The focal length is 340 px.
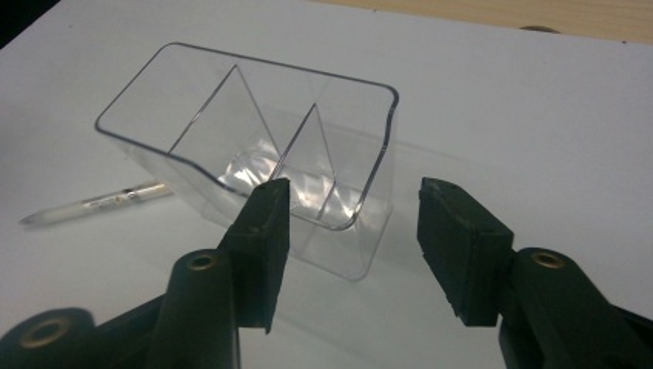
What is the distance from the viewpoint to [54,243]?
25.0cm

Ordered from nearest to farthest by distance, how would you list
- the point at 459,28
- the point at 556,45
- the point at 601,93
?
the point at 601,93 → the point at 556,45 → the point at 459,28

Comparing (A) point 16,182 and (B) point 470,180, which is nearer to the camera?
(B) point 470,180

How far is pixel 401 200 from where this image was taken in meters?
0.224

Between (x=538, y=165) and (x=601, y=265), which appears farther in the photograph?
(x=538, y=165)

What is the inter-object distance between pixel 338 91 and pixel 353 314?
4.91 inches

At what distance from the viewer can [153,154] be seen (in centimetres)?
14.8

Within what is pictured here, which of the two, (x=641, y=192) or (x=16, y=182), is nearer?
(x=641, y=192)

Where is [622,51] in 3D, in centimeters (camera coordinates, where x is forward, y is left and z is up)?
(25.7, -22.9, 10.3)

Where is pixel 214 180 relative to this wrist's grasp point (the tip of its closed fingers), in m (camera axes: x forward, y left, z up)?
(0.032, 0.057, 0.008)

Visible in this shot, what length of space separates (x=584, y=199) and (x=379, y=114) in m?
0.146

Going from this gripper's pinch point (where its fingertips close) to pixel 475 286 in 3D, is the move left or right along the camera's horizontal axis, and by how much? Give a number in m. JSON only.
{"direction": "right", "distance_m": 0.024}

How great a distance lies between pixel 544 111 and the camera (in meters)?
0.242

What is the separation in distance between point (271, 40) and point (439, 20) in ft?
0.528

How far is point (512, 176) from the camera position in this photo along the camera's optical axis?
0.724ft

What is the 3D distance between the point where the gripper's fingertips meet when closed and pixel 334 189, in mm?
123

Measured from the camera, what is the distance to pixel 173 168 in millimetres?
155

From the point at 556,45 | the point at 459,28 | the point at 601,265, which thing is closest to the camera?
the point at 601,265

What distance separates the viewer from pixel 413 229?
0.699 ft

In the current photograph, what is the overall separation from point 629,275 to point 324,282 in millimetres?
168

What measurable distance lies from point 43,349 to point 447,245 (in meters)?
0.081

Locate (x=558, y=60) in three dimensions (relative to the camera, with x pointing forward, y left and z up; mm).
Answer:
(263, -184, 98)

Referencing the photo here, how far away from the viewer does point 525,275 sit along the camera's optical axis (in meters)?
0.063

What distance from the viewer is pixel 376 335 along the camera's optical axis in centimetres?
18.5

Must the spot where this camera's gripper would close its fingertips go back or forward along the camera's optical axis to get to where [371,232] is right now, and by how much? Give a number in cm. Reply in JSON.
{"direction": "forward", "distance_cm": 9.0}

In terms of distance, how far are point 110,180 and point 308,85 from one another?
205 mm

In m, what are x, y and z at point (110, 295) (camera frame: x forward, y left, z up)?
(0.222, 0.144, -0.075)
